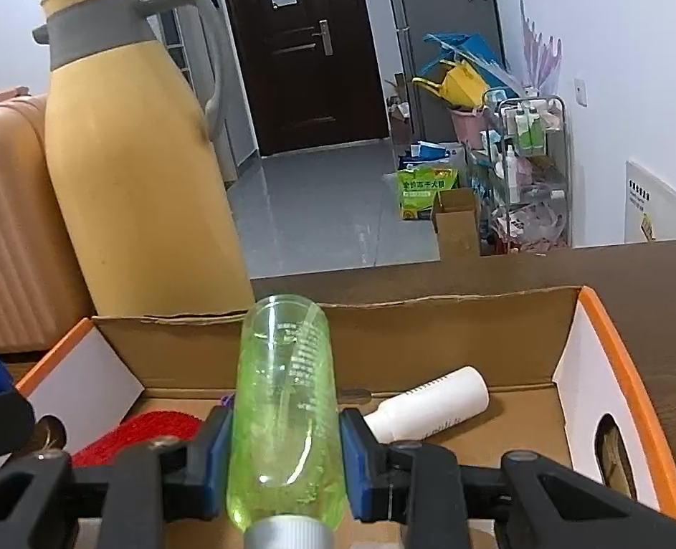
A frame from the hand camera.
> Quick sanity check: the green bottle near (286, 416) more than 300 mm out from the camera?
no
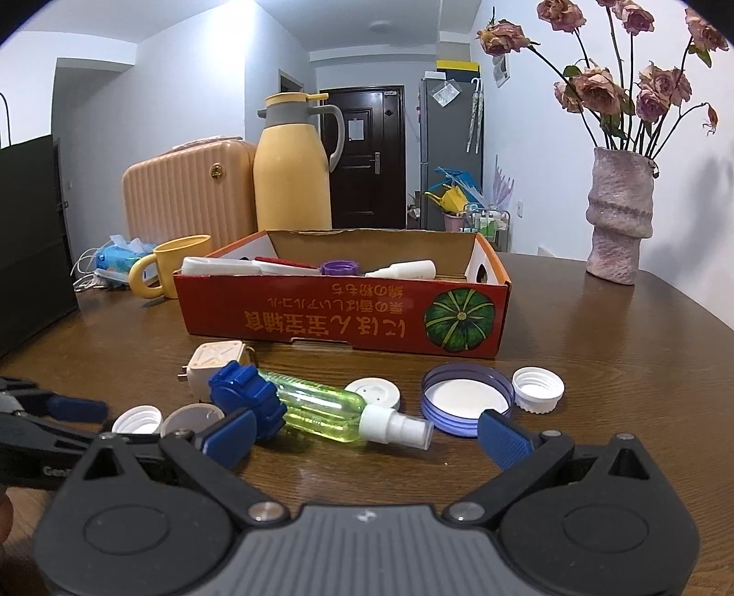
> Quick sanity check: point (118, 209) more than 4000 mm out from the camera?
no
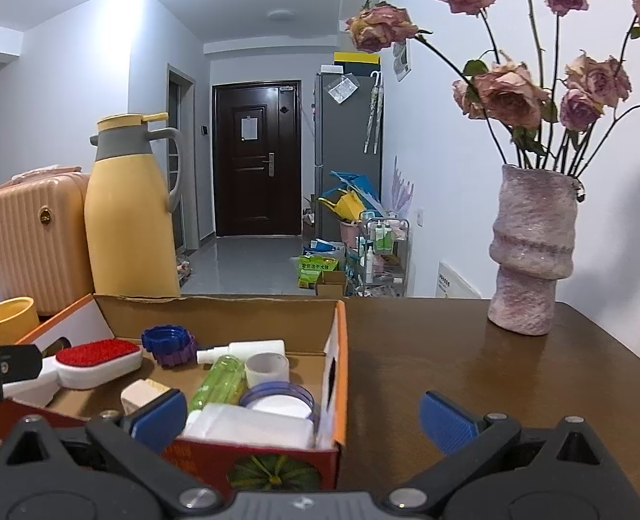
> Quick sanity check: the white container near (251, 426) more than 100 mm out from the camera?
yes
